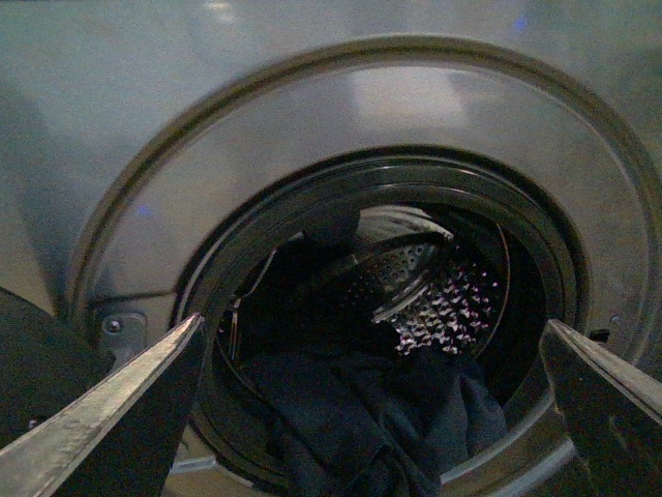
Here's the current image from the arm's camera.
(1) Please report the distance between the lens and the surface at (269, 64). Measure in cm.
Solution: 22.3
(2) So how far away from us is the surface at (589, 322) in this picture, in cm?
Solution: 37.7
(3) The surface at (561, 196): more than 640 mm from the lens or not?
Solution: no
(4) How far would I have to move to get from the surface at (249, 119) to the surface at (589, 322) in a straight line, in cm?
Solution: 34.6
